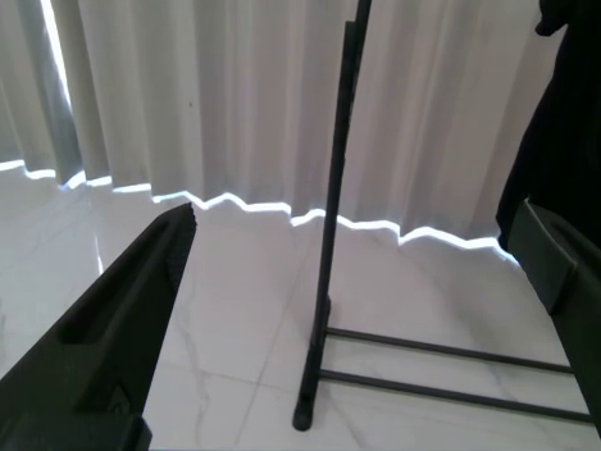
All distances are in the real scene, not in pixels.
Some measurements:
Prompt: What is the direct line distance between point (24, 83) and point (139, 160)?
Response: 45 cm

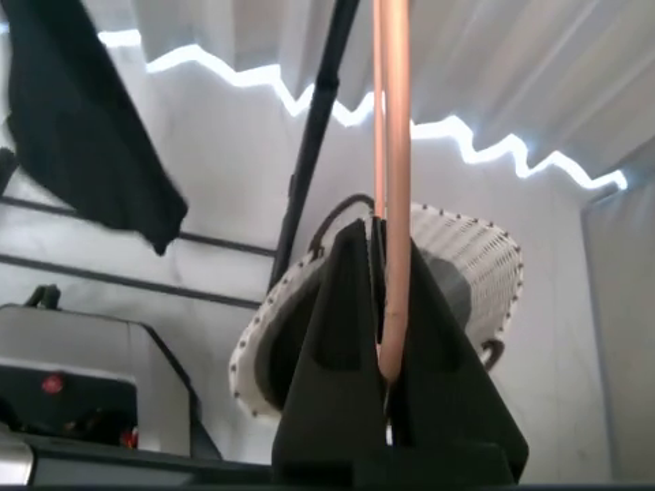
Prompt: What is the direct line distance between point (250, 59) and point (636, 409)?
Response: 141 cm

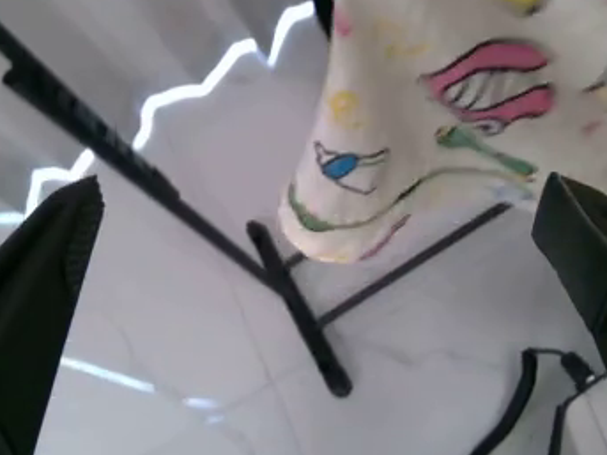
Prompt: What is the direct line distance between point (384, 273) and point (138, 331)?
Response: 54 cm

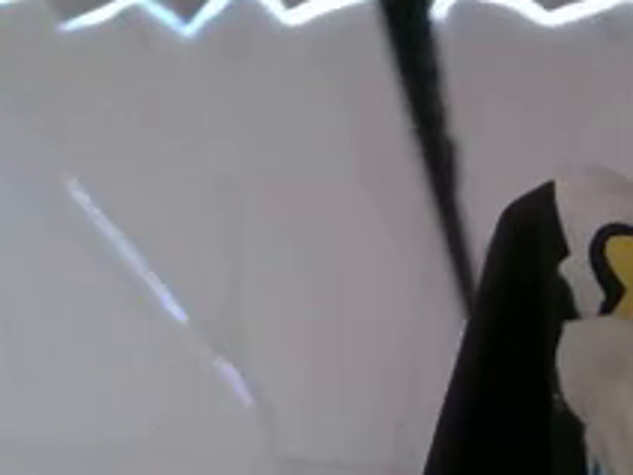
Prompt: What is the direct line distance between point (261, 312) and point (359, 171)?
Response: 25 cm

